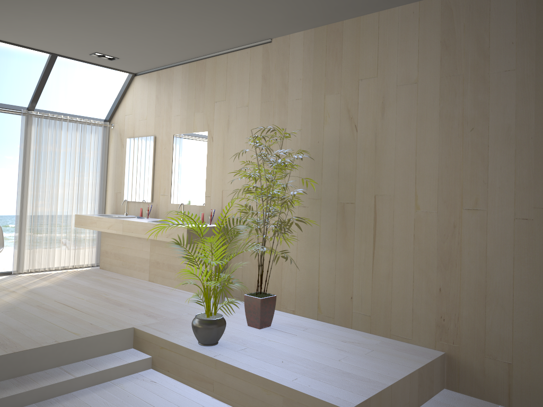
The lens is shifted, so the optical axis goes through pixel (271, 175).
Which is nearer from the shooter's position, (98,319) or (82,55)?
(98,319)

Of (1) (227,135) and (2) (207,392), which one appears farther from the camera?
(1) (227,135)

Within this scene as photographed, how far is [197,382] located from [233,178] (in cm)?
232

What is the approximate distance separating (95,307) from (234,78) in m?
2.76

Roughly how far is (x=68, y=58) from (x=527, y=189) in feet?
17.2

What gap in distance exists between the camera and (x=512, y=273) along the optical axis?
3.25 meters

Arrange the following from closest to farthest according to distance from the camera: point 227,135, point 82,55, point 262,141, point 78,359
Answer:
point 78,359
point 262,141
point 227,135
point 82,55

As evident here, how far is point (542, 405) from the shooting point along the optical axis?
3094mm

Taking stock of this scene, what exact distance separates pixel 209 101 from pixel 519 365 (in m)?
3.97

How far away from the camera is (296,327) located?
4041 mm

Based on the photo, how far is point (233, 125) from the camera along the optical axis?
5.20m

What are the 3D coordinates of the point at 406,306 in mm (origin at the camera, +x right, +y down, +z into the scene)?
(1078, 1045, 3750)

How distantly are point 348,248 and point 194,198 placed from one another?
7.13 ft

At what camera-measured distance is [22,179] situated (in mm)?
5936

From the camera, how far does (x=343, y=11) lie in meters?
4.09

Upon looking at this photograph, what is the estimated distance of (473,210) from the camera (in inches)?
136

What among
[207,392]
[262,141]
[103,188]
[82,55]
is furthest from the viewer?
[103,188]

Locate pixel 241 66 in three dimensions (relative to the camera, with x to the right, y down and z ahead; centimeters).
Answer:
(-34, -120, 516)

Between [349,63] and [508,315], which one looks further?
[349,63]

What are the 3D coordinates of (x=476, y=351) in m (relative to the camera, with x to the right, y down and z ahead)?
(1.48, 1.27, 3.38)

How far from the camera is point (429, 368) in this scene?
331 cm

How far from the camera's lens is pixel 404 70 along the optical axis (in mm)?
3871

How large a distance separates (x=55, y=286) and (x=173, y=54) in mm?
3003
